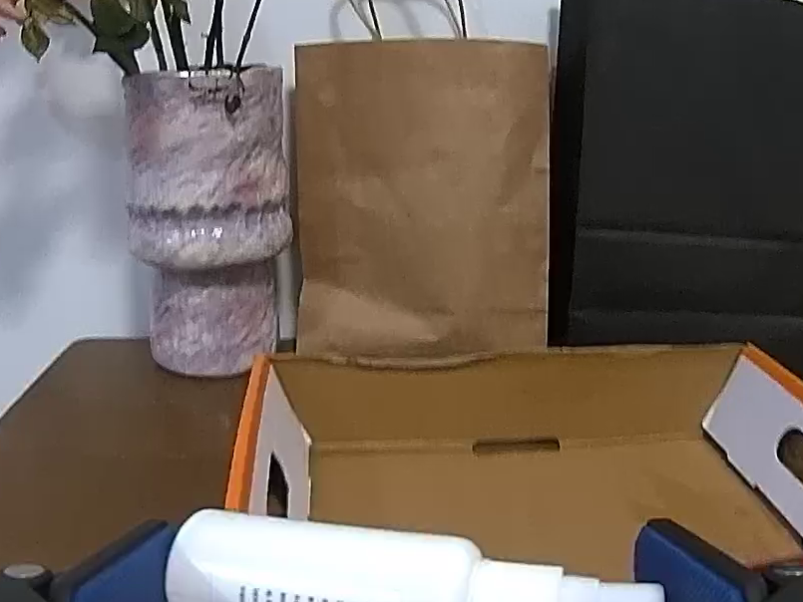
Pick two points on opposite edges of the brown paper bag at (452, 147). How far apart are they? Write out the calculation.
Actual size ~ 20.6 cm
Opposite edges: (296, 147), (548, 147)
Apparent size = 548 - 296 = 252 px
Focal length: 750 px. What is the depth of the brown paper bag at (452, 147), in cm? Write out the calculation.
Distance = focal length * actual size / apparent size = 750 * 20.6 / 252 = 61.3 cm
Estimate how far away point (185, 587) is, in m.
0.135
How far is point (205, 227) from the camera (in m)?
0.531
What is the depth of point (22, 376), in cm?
71.0
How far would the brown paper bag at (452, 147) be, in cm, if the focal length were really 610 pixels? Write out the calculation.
Distance = focal length * actual size / apparent size = 610 * 20.6 / 252 = 49.9 cm
